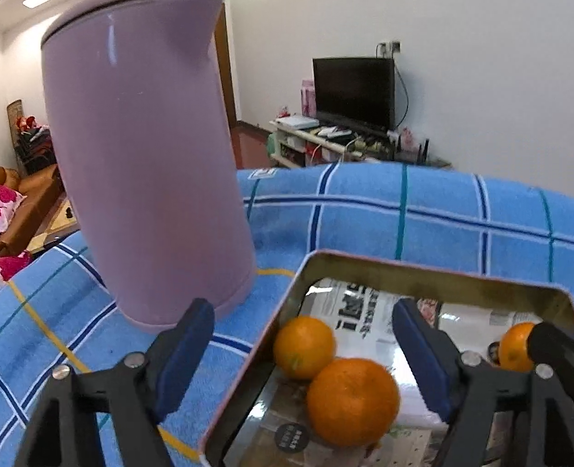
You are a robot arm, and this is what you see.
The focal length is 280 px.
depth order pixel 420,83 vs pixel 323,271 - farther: Pixel 420,83.
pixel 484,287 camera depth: 6.0 in.
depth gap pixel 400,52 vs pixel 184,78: 46.1 in.
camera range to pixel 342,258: 7.3 in.
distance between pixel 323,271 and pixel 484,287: 4.6 in.
